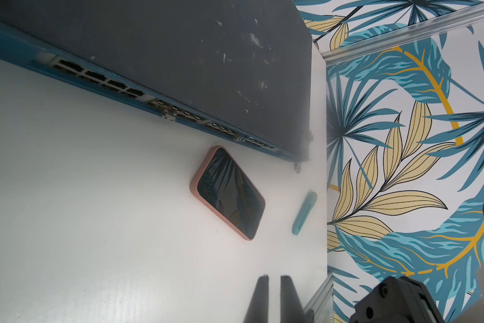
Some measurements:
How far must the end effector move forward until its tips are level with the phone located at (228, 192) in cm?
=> 18.6 centimetres.
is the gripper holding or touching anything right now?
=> no, it doesn't seem to be holding or touching anything.
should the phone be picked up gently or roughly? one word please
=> gently
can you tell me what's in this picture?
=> a phone in a pinkish case lies on a white surface beside a big dark box with a row of ports and a small teal object, with leafy patterned wallpaper off to the side.
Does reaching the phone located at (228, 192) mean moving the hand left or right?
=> Left.
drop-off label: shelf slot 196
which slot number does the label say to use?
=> shelf slot 196
